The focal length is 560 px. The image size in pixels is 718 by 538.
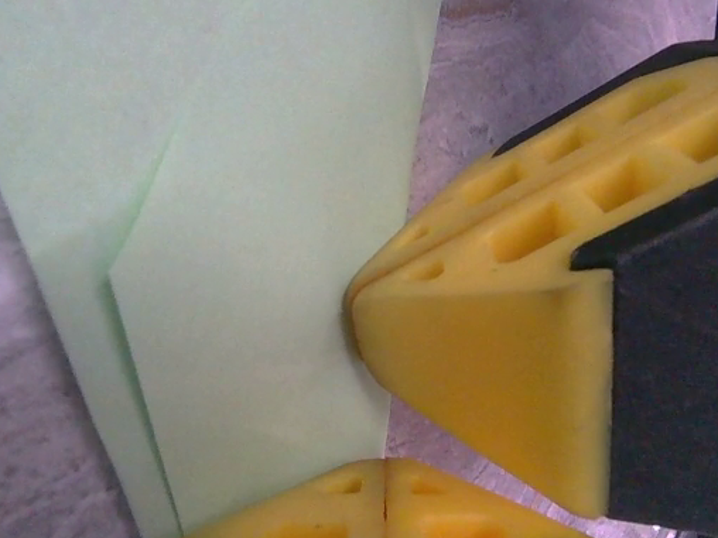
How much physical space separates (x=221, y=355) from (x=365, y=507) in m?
0.028

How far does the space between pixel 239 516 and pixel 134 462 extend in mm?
15

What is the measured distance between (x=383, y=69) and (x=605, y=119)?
0.034 m

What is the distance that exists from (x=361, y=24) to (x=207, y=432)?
2.35 inches

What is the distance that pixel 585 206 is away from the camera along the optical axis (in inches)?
2.57

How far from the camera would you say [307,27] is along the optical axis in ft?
0.242

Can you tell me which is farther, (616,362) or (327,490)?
(327,490)

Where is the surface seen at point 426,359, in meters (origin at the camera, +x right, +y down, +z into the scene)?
(0.009, 0.012, 0.074)

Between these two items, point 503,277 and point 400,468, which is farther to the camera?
point 400,468

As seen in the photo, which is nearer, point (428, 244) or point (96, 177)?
point (96, 177)

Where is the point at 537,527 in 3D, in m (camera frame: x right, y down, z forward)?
(0.022, 0.032, 0.066)

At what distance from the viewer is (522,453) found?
0.069 m

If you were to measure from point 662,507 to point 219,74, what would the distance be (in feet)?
0.245

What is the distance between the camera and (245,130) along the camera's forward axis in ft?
0.228

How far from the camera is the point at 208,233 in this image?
6.8cm

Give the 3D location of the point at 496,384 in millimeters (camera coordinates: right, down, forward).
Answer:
(17, 14, 67)

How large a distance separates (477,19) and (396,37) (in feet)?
0.077

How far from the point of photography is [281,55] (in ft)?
0.236

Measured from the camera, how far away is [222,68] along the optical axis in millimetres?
67

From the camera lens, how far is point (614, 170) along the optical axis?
0.223ft

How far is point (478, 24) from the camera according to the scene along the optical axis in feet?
0.327
